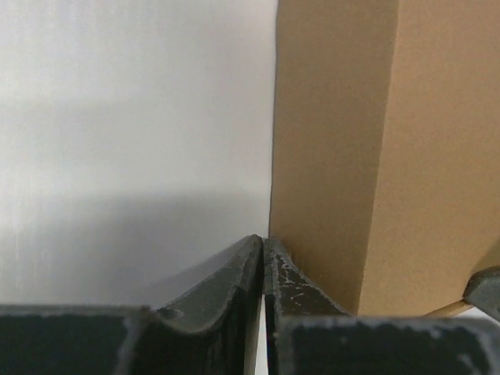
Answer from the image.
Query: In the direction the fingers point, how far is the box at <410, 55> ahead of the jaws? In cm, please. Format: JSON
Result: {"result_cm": 1.6}
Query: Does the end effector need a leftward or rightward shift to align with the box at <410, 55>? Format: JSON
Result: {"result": "right"}
